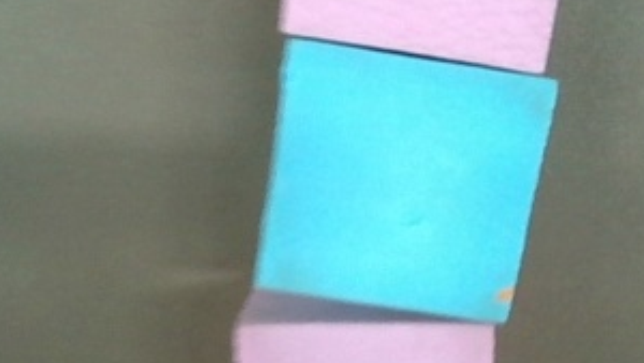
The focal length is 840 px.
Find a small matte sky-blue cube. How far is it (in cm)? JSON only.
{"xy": [408, 160], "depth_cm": 18.9}
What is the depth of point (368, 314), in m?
0.199
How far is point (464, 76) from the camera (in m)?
0.184
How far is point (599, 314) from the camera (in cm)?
25.5
